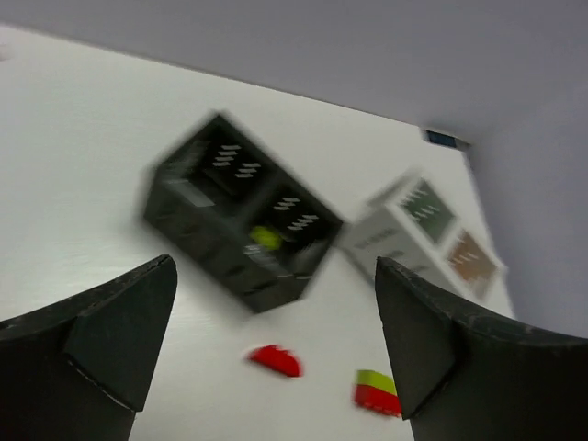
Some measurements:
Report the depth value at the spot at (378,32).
It's 51.6 centimetres away.
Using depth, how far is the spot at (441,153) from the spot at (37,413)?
79.8 centimetres
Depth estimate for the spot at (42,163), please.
The spot at (42,163) sits about 40.7 centimetres away.
